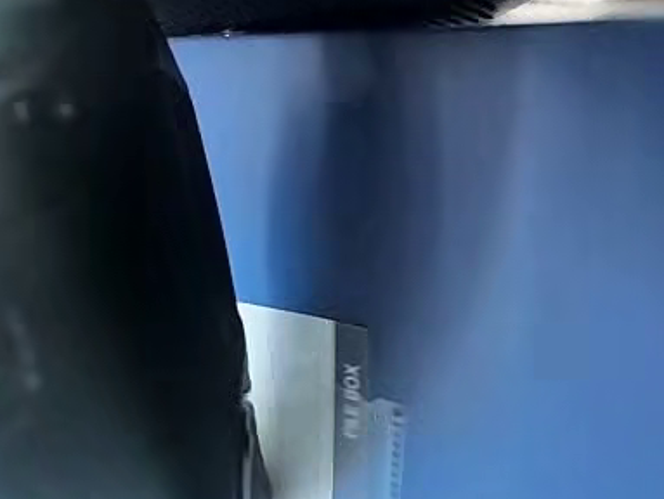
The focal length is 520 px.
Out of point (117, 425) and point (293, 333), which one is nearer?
point (117, 425)

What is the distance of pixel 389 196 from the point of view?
0.134 meters

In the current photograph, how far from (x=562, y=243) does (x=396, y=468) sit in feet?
0.252

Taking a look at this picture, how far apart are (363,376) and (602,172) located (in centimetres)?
7.8

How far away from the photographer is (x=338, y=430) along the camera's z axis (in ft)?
0.496

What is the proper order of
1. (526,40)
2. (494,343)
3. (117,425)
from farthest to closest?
1. (494,343)
2. (526,40)
3. (117,425)

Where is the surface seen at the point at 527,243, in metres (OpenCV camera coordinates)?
(0.045, -0.002, 0.122)

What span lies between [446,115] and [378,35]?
0.088ft

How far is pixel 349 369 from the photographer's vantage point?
144 mm

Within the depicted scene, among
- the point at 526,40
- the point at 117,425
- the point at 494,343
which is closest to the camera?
the point at 117,425

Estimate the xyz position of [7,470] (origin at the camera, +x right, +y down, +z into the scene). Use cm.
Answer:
(-3.8, 2.6, 6.4)

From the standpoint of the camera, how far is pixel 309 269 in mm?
137

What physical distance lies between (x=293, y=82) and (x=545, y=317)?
82mm

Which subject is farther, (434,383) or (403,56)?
(434,383)

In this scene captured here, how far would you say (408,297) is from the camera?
13.3 centimetres

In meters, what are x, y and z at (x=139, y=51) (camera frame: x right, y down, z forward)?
(-0.021, -0.021, 0.054)

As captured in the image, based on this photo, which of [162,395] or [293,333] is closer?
[162,395]

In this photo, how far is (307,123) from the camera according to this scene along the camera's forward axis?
124mm

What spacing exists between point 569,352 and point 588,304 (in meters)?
0.013

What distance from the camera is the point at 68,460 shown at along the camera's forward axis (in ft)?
0.213

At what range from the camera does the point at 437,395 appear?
5.54 inches

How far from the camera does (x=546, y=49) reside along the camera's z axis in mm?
107
